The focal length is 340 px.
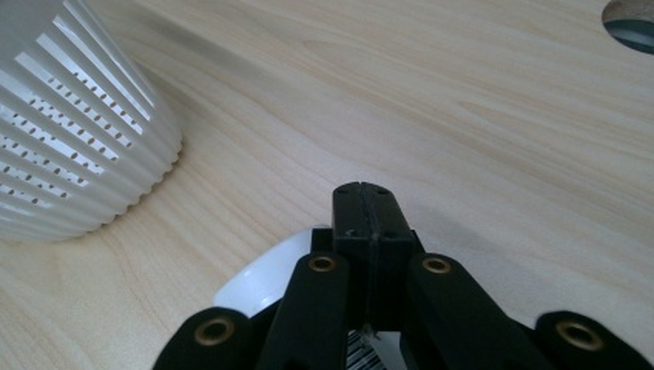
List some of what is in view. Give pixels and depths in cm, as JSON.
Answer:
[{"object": "basket wall", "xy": [68, 130], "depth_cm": 12.2}]

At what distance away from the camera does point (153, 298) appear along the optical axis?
0.15 m

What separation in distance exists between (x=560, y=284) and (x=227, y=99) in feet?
0.60

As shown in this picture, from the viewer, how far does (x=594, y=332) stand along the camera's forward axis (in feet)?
0.18

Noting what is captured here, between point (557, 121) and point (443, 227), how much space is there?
7.6 centimetres

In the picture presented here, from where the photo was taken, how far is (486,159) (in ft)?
0.50

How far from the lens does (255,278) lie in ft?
0.36

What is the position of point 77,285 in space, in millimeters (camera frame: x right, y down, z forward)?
(-117, 48, 156)

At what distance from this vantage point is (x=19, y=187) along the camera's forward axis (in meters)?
0.12

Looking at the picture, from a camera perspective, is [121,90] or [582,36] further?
[582,36]

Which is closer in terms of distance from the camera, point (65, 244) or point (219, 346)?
point (219, 346)

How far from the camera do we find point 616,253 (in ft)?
0.41

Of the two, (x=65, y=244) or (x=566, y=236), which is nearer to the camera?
(x=566, y=236)

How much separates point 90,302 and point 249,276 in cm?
9.5

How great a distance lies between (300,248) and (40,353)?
140mm

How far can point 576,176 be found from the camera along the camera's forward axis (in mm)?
142

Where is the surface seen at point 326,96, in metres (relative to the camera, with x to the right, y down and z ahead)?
(0.000, -0.048, 0.184)

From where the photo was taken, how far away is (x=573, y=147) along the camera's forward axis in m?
0.15
